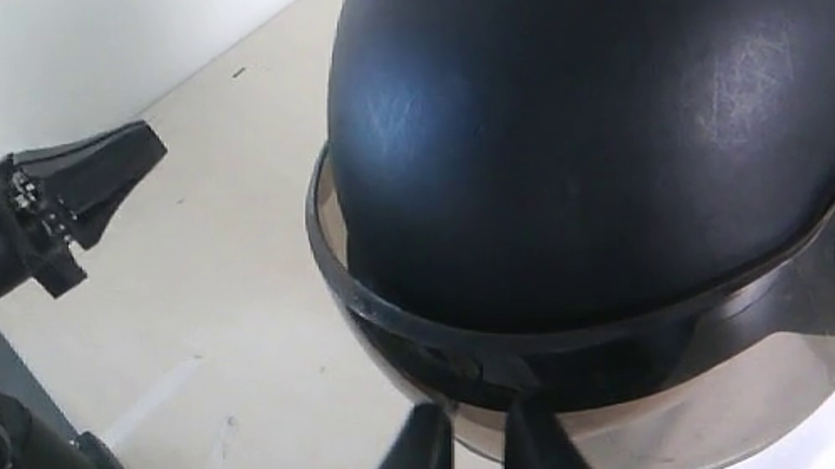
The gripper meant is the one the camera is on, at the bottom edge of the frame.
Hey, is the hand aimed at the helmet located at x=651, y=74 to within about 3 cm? no
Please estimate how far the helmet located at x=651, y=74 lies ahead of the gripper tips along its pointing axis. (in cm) 12.0 cm
